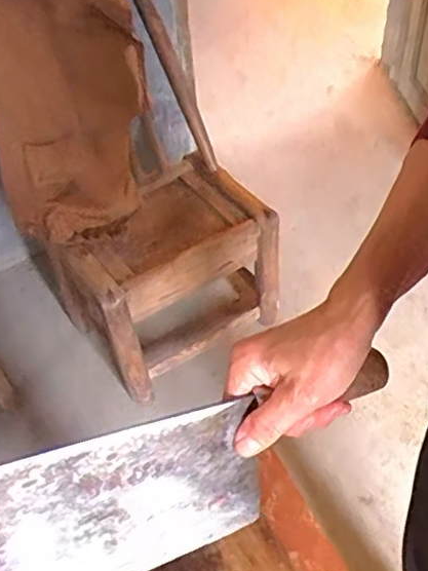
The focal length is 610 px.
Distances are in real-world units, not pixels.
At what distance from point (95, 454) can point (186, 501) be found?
74mm

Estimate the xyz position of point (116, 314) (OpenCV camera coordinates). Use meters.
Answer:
(-0.171, 0.052, 1.085)

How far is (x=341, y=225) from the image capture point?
161.8cm

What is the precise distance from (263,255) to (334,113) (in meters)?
0.921

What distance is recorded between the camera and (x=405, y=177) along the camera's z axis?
41.6 cm

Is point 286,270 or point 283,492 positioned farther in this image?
point 286,270

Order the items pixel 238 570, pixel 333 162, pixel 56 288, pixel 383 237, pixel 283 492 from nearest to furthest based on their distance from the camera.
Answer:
1. pixel 383 237
2. pixel 238 570
3. pixel 283 492
4. pixel 56 288
5. pixel 333 162

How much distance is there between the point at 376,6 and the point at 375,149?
1.142m

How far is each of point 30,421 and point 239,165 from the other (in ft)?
2.973

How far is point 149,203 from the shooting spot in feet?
4.125

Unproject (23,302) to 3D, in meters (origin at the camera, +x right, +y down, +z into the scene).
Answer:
(-0.447, 0.040, 1.460)

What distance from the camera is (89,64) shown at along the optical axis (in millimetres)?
1254

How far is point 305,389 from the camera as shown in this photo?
36.1cm

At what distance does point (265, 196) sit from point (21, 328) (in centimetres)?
73.7

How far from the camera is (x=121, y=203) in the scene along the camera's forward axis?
3.997ft

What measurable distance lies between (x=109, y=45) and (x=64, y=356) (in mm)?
677

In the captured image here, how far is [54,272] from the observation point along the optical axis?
152.7cm

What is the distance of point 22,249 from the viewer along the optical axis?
1587 mm

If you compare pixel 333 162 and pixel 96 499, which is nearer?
pixel 96 499

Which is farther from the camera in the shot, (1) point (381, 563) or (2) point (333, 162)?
(2) point (333, 162)

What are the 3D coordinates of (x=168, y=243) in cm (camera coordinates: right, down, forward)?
(-8.6, -7.9, 117.9)

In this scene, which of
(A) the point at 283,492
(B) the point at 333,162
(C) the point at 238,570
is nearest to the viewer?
(C) the point at 238,570

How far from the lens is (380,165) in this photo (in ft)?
5.747
